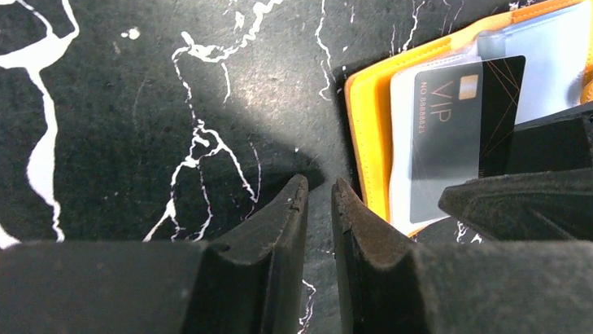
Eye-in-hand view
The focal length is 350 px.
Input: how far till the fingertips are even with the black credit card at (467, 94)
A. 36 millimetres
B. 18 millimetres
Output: A.
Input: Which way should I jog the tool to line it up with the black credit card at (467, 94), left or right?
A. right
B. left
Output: A.
